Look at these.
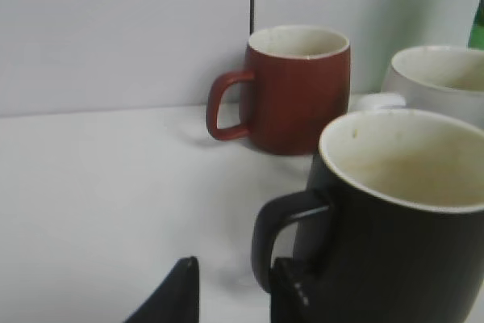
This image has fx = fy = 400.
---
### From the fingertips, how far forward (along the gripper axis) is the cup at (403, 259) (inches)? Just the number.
1.1

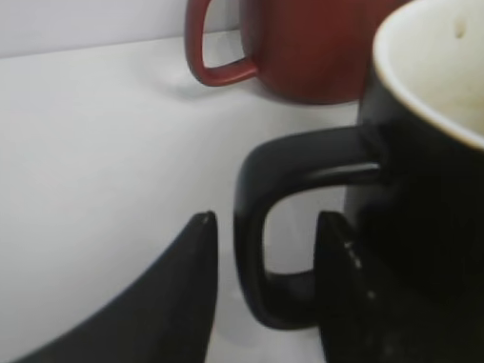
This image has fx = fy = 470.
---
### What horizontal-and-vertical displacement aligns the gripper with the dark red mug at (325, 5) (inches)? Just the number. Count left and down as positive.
-1.1, -2.0

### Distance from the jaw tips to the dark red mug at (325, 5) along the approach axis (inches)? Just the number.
4.2

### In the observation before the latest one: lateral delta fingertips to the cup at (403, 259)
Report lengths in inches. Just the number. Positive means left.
-2.5

